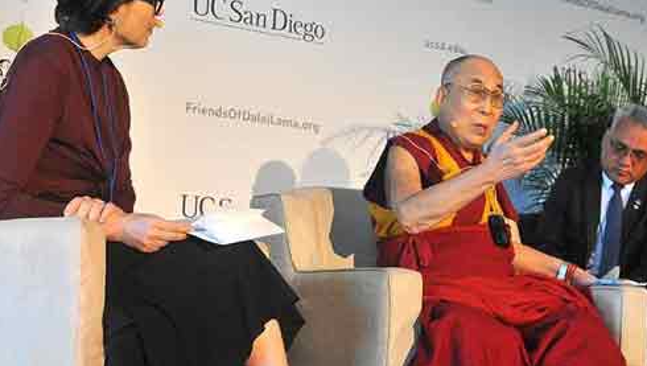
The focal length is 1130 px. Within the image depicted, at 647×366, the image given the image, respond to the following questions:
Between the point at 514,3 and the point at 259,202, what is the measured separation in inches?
101

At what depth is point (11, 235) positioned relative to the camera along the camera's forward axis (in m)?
2.13

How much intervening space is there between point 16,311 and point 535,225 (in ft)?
8.24

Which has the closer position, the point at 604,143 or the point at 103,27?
the point at 103,27

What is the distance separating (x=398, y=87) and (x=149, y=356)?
293 cm

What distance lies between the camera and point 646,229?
4.03 m

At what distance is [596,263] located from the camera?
13.3 ft

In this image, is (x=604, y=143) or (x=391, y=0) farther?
(x=391, y=0)

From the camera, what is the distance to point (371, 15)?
4.91 m

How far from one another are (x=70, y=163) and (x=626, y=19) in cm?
404

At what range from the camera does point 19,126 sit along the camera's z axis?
2.21m

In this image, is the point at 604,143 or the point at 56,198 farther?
the point at 604,143

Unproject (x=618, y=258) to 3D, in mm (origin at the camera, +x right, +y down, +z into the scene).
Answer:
(1064, 271, 4036)

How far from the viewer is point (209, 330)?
226 cm

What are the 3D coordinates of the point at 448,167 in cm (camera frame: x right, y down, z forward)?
(33, -4, 297)

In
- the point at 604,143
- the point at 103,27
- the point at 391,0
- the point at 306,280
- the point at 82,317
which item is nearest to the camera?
the point at 82,317

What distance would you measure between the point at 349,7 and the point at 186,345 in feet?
9.30

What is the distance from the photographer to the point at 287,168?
459cm

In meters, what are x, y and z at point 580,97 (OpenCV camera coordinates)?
(1.11, -0.37, 4.86)

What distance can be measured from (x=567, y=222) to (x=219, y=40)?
59.5 inches

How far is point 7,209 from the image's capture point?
7.22 feet

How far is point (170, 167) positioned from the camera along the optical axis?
427cm

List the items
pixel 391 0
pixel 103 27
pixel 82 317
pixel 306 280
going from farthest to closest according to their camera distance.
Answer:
1. pixel 391 0
2. pixel 306 280
3. pixel 103 27
4. pixel 82 317
